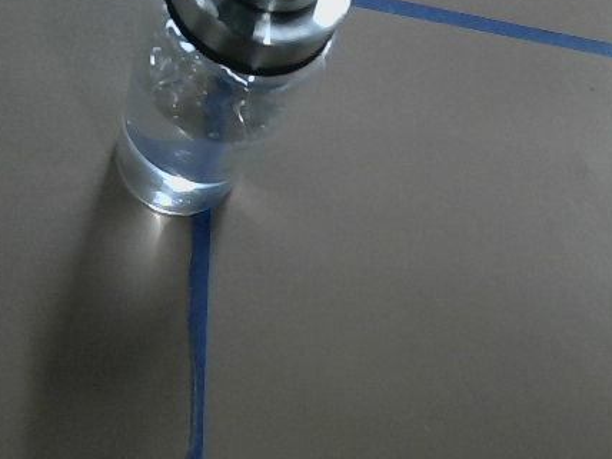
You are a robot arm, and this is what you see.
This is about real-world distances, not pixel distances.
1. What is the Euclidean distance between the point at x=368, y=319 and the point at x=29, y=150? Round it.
19 centimeters
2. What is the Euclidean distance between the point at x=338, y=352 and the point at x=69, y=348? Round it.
13 centimeters
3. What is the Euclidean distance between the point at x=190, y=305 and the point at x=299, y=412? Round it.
7 centimeters
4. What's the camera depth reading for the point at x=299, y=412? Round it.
32 centimeters
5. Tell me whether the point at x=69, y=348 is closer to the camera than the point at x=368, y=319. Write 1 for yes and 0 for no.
1
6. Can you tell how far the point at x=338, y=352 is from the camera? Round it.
34 centimeters
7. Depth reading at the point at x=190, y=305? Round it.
32 centimeters
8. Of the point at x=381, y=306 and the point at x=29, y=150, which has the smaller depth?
The point at x=29, y=150
